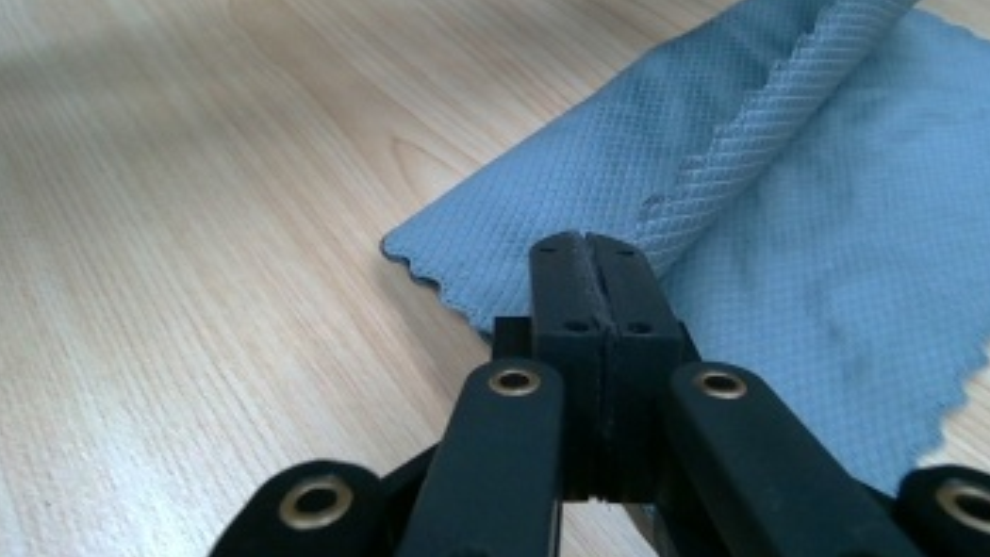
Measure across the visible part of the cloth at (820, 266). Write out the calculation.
Physical size ≈ 14.7 cm
Endpoints: (648, 53), (940, 414)
Size in the image = √((940 - 648)² + (414 - 53)²) = 464 px
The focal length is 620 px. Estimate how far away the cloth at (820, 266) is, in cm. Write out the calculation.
Depth = focal length × physical size / size in the image = 620 × 14.7 / 464 = 19.6 cm
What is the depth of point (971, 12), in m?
0.266
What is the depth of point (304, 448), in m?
0.141
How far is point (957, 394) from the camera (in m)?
0.153
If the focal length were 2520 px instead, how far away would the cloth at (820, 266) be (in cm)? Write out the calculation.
Depth = focal length × physical size / size in the image = 2520 × 14.7 / 464 = 79.8 cm
